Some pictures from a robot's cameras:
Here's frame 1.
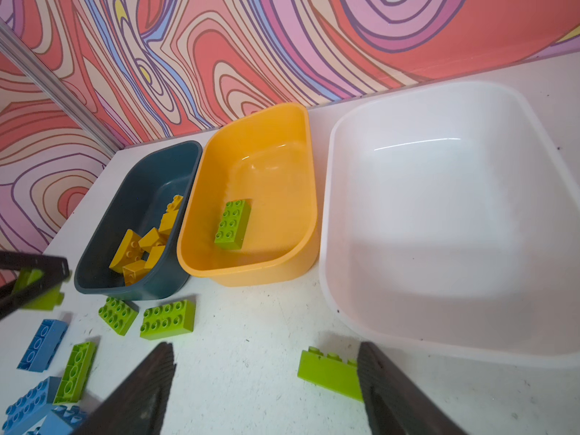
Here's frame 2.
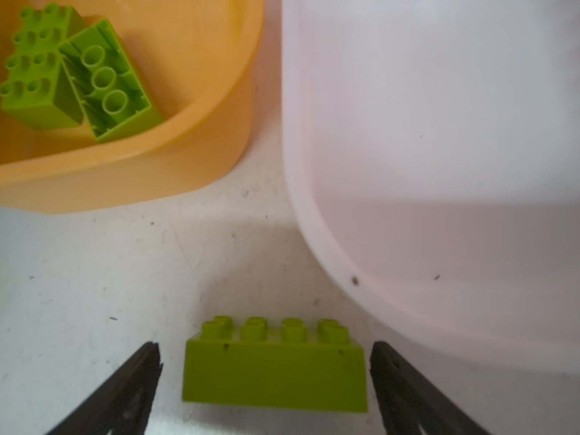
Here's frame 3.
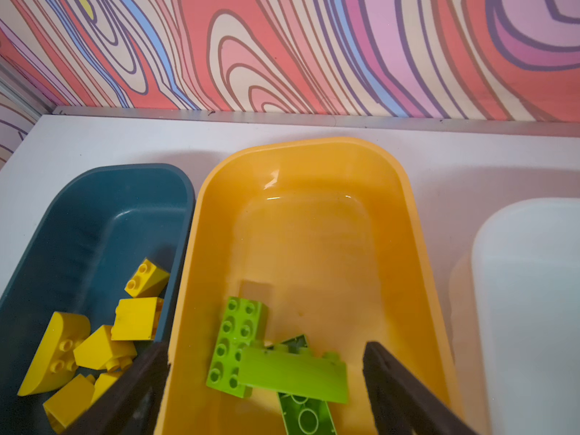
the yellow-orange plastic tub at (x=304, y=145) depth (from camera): 210 millimetres
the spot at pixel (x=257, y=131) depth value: 317 millimetres
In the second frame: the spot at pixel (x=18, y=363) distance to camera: 107 millimetres
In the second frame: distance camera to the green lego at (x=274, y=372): 87 millimetres
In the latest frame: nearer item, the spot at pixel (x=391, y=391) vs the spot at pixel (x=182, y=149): The spot at pixel (x=391, y=391)
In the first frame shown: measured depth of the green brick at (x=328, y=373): 192 millimetres
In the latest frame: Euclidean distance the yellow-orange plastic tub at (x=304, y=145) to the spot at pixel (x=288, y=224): 76 millimetres
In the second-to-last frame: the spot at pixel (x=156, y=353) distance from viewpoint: 85 millimetres
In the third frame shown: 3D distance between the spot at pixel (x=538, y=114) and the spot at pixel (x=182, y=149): 405 millimetres
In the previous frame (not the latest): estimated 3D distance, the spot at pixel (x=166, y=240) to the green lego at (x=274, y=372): 82 millimetres
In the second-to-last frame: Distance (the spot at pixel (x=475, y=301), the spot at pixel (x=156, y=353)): 139 millimetres
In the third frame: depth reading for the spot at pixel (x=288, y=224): 248 millimetres
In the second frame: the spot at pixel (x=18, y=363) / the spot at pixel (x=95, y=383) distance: 43 millimetres
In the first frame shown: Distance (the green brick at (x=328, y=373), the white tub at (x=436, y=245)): 151 millimetres
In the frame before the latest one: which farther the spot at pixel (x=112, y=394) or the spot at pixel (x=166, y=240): The spot at pixel (x=166, y=240)
